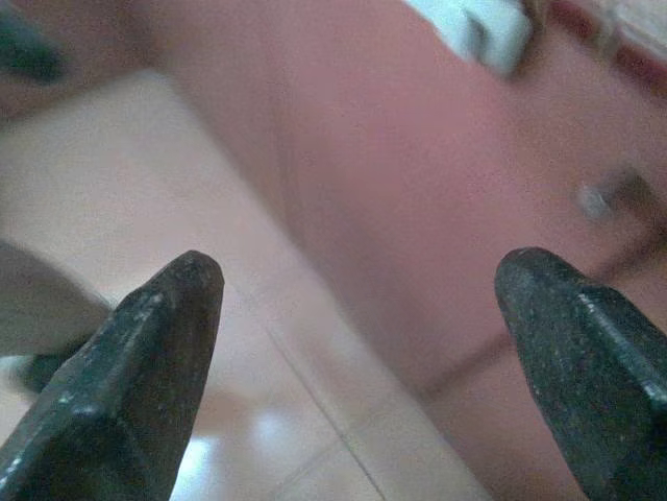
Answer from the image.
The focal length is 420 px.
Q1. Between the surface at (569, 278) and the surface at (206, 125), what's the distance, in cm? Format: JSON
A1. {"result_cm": 99.2}

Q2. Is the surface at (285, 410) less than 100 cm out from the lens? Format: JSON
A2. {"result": true}

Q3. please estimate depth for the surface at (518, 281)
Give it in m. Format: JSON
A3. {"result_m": 0.089}

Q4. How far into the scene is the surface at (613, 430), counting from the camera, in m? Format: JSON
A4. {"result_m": 0.063}

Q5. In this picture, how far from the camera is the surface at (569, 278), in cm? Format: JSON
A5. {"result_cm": 7.6}

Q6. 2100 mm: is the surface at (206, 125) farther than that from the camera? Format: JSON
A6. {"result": false}

